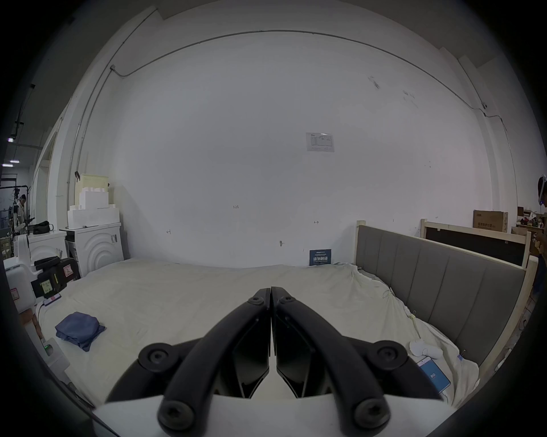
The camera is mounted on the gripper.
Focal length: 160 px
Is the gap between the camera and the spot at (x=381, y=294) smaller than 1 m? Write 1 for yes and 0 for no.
1
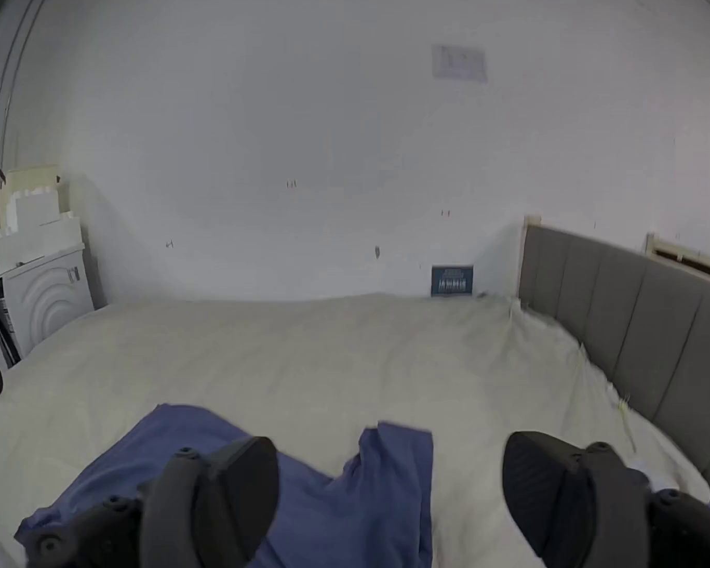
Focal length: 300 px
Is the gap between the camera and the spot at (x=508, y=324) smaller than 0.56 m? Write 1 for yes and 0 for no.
0
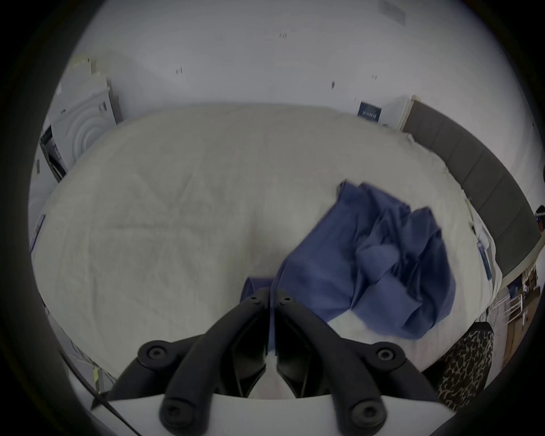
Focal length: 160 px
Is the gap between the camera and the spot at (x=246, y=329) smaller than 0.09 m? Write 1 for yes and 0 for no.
1
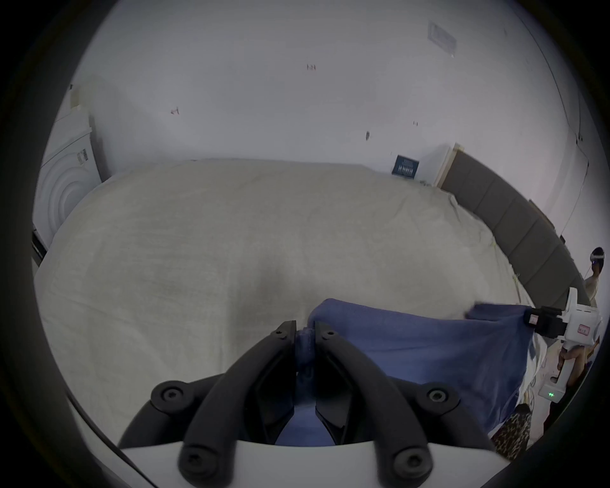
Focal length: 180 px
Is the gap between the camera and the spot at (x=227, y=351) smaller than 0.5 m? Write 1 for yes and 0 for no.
1
